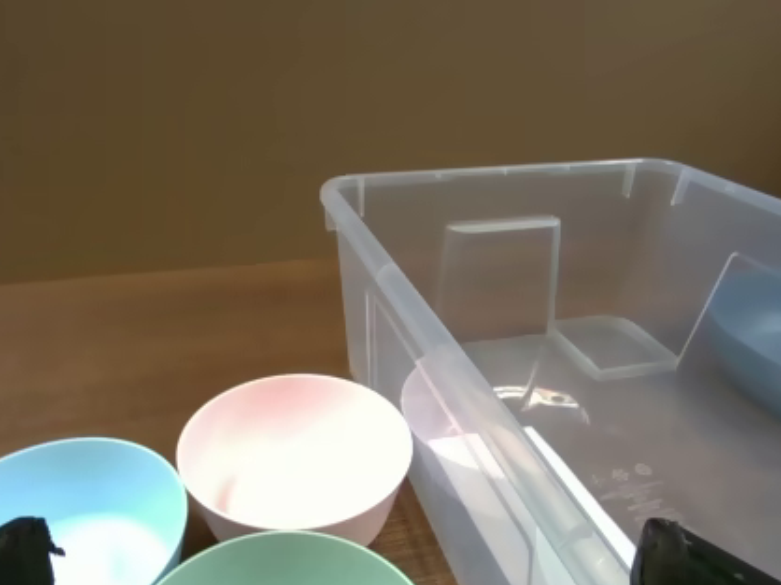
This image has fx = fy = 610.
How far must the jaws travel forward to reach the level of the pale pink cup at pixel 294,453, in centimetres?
Roughly 22.0 cm.
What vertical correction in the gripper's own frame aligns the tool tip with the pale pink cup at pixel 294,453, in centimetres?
Move 14.8 cm down.
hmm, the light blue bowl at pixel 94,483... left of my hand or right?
Left, judging by the image.
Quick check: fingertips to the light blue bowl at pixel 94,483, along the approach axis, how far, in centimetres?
17.6 cm from the fingertips.
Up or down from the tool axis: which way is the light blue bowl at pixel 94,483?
Move the gripper down.
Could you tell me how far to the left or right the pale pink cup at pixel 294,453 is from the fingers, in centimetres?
Probably 3.1 cm to the left.
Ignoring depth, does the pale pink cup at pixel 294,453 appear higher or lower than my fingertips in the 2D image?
In the 2D image, the pale pink cup at pixel 294,453 appears higher than the fingertips.
